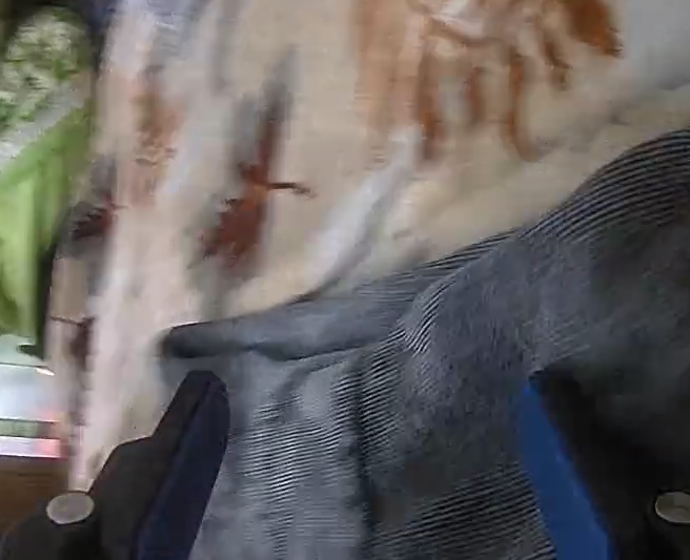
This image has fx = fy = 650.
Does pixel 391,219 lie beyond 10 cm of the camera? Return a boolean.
True
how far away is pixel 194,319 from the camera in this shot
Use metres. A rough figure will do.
Pixel 194,319 sits about 0.36 m away.
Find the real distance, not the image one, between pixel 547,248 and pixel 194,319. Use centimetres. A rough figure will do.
Somewhere around 28 cm.
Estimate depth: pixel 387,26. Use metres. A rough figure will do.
About 0.22 m from the camera.
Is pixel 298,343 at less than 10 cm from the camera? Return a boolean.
False
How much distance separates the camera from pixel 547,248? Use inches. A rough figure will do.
5 in or so.
